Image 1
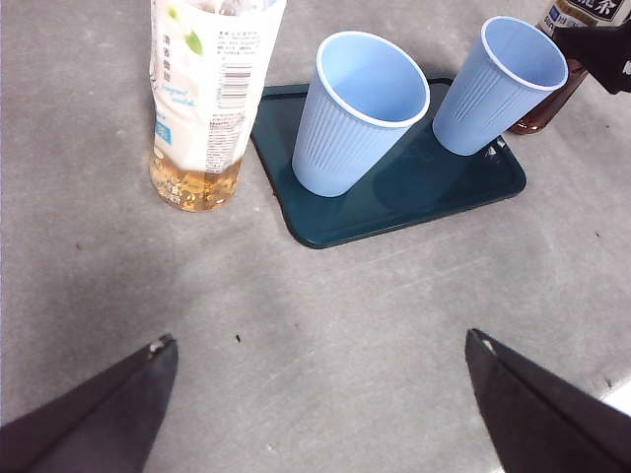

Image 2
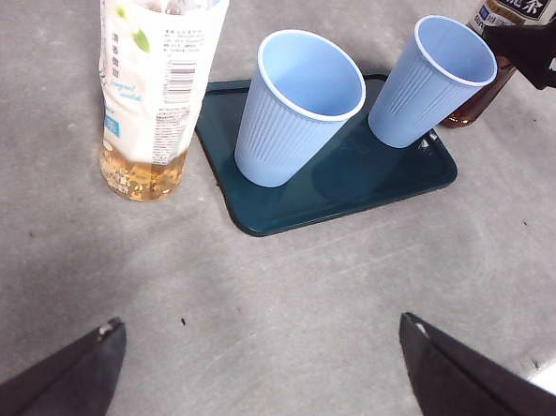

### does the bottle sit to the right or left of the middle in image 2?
left

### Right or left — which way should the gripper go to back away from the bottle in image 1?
right

